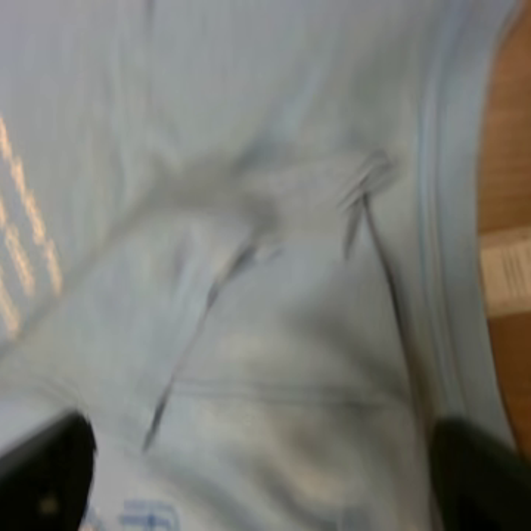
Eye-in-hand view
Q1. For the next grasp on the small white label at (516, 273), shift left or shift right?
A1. Pretty sure it's right.

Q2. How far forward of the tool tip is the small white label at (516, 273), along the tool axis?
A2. 9.2 cm along the approach axis.

